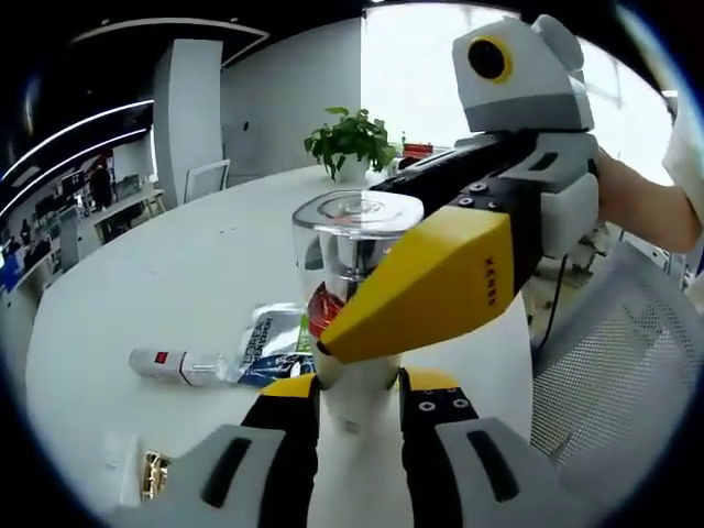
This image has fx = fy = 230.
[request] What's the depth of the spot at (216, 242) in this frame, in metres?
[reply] 0.440
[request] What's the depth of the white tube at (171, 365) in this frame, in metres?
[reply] 0.147
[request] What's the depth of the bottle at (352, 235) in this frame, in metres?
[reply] 0.057
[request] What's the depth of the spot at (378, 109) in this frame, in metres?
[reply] 2.022
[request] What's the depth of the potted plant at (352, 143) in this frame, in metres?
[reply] 0.820
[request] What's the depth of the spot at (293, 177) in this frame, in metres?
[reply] 1.098
